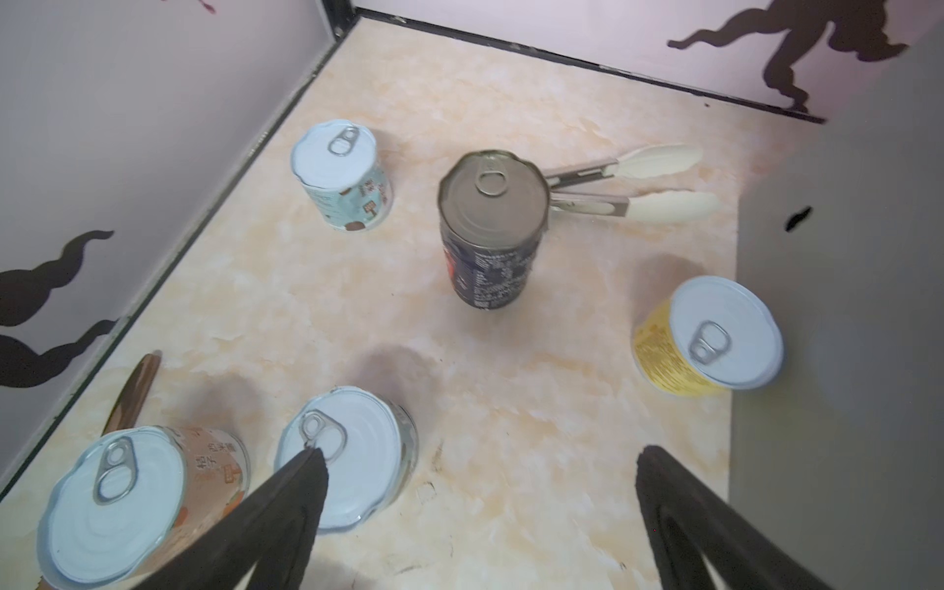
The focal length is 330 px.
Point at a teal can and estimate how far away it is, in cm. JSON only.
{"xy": [336, 166], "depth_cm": 28.2}
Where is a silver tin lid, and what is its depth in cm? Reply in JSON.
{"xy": [493, 189], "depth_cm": 21.8}
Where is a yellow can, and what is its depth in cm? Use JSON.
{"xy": [709, 340], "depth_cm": 22.7}
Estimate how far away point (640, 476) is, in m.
0.094
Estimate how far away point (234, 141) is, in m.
0.402
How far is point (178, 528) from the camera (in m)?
0.186
